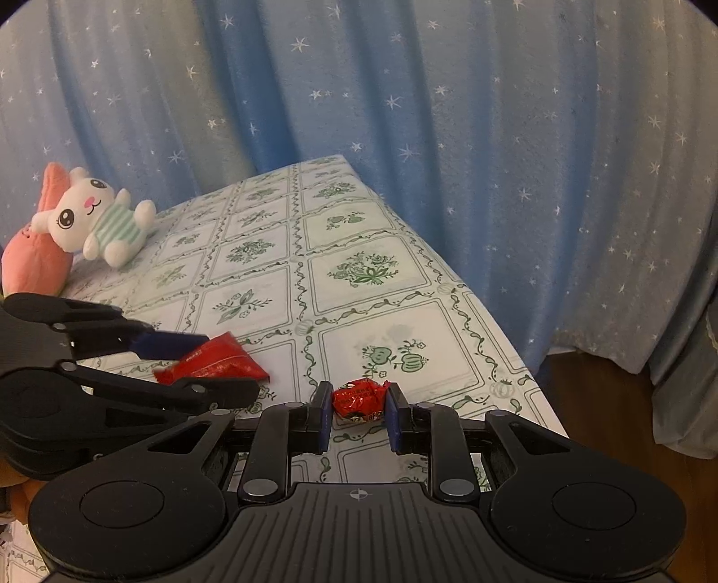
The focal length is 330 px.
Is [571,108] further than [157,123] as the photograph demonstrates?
No

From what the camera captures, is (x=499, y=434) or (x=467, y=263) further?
(x=467, y=263)

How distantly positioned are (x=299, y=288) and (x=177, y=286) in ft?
0.474

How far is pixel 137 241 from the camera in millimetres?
394

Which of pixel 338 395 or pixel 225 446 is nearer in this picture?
pixel 225 446

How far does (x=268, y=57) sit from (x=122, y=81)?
0.331 m

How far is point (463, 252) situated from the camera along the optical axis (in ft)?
2.312

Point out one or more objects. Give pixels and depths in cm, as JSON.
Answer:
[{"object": "rabbit toy", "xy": [99, 219], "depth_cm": 35.0}, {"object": "worktop", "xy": [359, 277], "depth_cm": 25.5}, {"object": "small red candy", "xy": [360, 399], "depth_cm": 13.0}]

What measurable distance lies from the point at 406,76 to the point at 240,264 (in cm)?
47.0

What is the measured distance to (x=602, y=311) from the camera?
0.840 meters

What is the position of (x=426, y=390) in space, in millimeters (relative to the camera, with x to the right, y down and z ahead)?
(38, 43, 176)

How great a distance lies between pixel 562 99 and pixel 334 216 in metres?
0.462

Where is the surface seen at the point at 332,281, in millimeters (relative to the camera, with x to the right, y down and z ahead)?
(-19, -22, 259)

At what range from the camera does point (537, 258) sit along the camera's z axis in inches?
25.61

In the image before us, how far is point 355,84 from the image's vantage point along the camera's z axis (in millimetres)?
485

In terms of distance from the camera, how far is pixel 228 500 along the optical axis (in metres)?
0.054

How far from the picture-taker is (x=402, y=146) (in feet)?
1.957

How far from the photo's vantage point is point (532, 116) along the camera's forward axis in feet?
1.506
